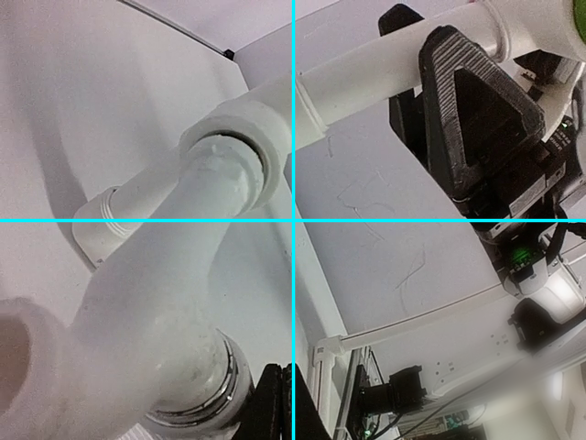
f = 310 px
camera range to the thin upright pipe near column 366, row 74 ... 4 inches
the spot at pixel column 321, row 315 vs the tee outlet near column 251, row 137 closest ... the tee outlet near column 251, row 137
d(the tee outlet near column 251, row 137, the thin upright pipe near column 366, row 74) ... 2 inches
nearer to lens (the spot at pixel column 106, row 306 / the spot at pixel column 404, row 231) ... the spot at pixel column 106, row 306
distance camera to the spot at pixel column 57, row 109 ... 7 inches
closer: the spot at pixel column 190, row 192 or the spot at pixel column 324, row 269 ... the spot at pixel column 190, row 192
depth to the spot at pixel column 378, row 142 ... 25 inches
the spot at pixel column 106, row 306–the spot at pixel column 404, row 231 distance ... 25 inches
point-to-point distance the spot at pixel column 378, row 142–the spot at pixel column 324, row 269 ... 12 inches
